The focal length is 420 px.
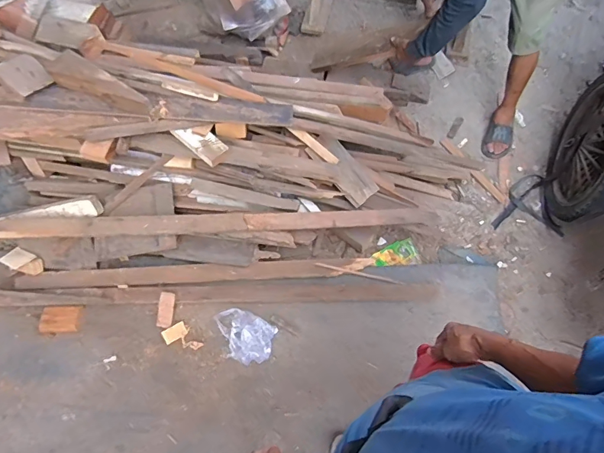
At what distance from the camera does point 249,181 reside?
54.83 inches

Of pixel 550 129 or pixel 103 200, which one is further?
pixel 550 129

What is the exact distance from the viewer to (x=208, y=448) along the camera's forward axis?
4.271 feet

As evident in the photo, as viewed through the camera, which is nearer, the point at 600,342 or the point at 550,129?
the point at 600,342

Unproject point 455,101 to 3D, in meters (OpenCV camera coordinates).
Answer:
(0.678, -0.553, 1.816)

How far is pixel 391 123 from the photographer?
172.2 cm

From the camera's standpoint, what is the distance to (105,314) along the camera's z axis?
144.9 cm

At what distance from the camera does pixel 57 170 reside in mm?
1520

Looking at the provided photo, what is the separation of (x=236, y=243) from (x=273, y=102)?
473mm

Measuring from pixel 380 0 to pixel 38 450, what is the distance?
2.225 metres

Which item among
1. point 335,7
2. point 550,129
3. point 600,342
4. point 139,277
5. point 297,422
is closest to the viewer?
point 600,342

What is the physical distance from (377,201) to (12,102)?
1155 mm

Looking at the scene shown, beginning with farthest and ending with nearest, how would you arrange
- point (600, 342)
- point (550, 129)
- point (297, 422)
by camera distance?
point (550, 129) → point (297, 422) → point (600, 342)

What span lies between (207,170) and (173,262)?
34.3cm

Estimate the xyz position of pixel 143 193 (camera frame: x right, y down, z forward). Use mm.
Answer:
(-513, -107, 1424)

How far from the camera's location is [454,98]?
5.955 ft

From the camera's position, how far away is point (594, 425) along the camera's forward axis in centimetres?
25.0

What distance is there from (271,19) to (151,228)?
1.077 m

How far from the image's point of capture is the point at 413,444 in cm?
37.6

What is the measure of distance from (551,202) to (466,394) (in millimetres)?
1430

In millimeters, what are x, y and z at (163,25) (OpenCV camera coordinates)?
(-640, -938, 2029)

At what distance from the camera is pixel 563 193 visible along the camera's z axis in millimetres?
1538

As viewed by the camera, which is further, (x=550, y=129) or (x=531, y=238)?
(x=550, y=129)
